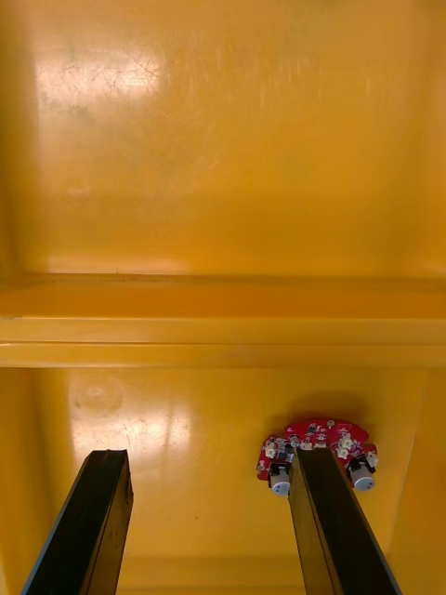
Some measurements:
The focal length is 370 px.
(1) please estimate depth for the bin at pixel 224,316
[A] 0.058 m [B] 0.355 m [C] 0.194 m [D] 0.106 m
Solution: [C]
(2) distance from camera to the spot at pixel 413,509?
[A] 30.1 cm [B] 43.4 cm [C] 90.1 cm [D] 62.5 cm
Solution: [A]
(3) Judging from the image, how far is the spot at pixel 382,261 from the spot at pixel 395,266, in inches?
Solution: 0.4 in
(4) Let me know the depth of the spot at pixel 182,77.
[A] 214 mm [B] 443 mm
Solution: [A]
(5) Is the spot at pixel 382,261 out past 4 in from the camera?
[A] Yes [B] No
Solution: [A]
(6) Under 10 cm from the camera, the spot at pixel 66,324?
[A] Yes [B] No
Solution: [B]
